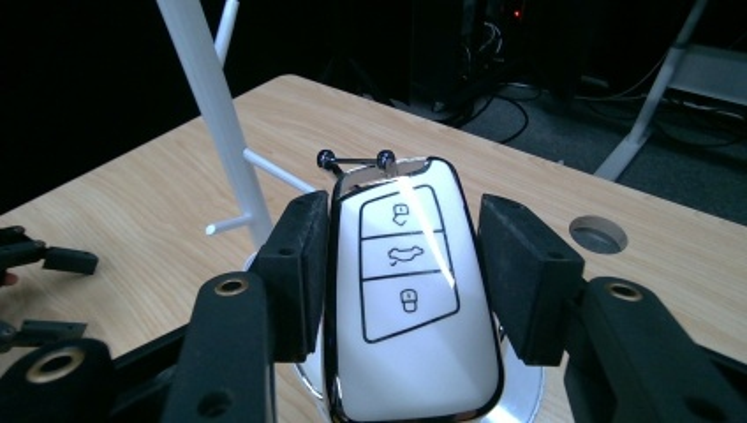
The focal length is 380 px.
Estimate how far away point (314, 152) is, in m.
0.487
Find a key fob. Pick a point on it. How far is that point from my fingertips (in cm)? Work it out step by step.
Where the fingertips would meet: pixel (403, 233), depth ≈ 11.2 cm
Key fob: pixel (413, 369), depth ≈ 8.3 cm
Forward = object depth − fingertip depth = 8.3 − 11.2 = -2.9 cm
Right of the fingertips ≈ 0.0 cm
Down from the fingertips ≈ 2.8 cm
Distance = √(forward² + right² + down²) = √((-2.9)² + 0.0² + 2.8²) = 4.0 cm
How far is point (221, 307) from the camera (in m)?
0.063
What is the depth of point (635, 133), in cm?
137.6
